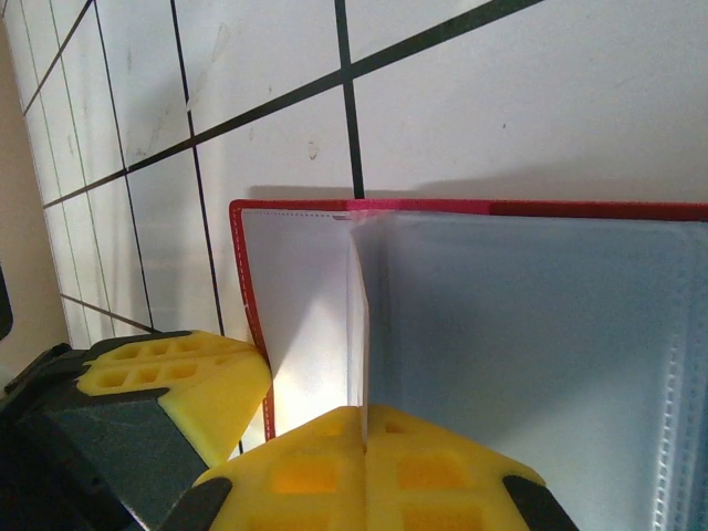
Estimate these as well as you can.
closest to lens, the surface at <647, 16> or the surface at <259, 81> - the surface at <647, 16>
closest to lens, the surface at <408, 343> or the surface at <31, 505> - the surface at <408, 343>
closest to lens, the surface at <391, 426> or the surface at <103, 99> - the surface at <391, 426>
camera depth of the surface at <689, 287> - 0.070 meters
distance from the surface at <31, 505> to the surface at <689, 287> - 0.184 meters
